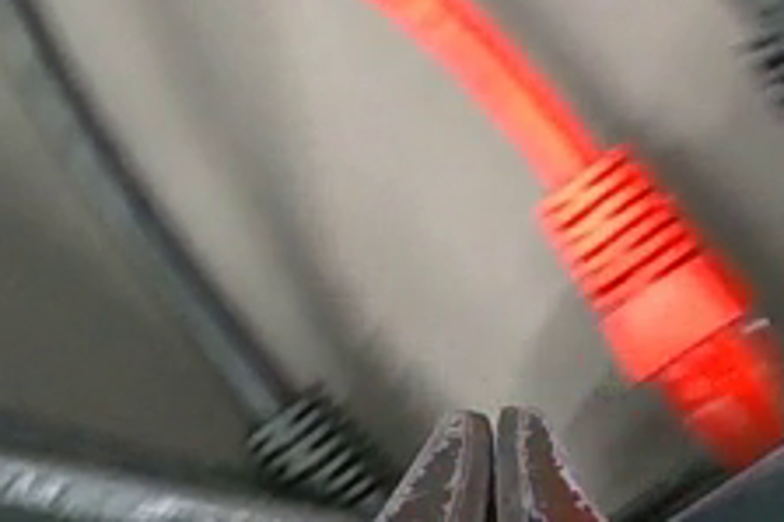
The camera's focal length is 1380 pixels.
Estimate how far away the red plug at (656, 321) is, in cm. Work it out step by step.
True span: about 1.4 cm
Edges: (613, 350), (730, 272)
Apparent span = sqrt((730 - 613)^2 + (350 - 272)^2) = 141 px
Distance = focal length * true span / apparent span = 1380 * 1.4 / 141 = 13.7 cm
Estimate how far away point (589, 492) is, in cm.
16.3
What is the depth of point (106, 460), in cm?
14.8
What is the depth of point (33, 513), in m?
0.143
